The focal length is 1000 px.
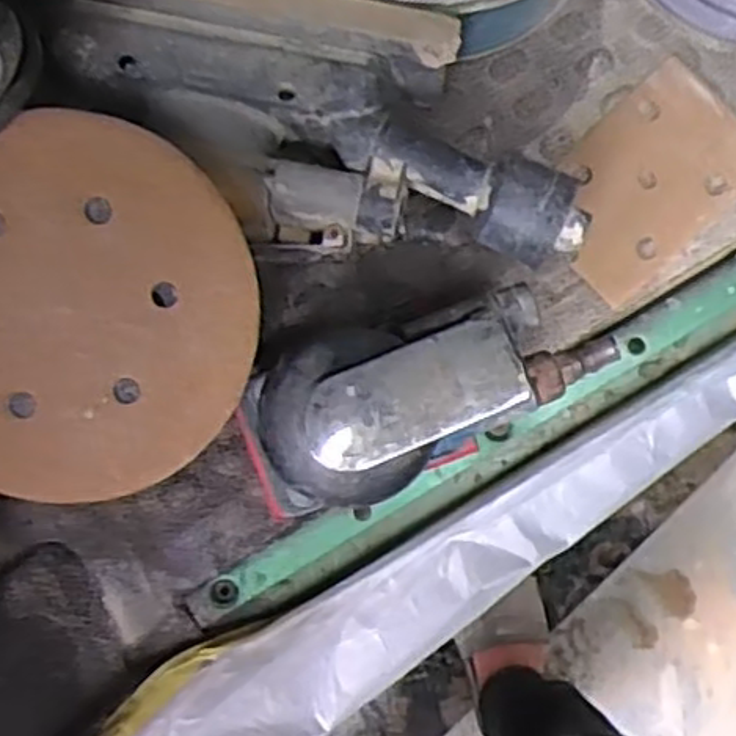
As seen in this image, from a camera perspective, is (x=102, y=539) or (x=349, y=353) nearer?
(x=349, y=353)

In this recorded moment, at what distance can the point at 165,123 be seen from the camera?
1.349 ft

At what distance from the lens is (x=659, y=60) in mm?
467

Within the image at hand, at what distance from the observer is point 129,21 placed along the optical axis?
1.337 ft

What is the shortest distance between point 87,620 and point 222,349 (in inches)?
6.20

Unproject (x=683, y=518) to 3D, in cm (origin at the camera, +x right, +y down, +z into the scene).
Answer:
(37.4, 17.9, 118.4)

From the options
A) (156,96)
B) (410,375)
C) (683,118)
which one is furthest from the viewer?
(683,118)

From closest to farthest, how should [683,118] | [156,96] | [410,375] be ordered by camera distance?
1. [410,375]
2. [156,96]
3. [683,118]

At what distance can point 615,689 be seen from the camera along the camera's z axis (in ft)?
3.754

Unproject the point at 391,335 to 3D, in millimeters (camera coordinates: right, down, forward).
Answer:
(9, -13, 385)

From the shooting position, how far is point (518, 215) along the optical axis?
40.0 cm

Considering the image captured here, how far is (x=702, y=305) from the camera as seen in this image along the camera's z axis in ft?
1.545

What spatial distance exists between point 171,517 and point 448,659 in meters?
0.742

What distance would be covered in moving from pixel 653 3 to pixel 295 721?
0.371m

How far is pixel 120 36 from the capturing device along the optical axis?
408 millimetres

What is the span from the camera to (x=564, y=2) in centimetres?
46.6

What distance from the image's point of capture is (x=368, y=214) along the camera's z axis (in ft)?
1.336

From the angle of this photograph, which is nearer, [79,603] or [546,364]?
[546,364]

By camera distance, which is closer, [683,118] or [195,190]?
[195,190]

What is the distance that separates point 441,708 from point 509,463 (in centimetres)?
74.1

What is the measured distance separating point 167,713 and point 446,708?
2.491 ft

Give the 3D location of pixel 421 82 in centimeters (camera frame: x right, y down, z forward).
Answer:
(2.3, -12.3, 43.5)

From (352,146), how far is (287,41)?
0.049m
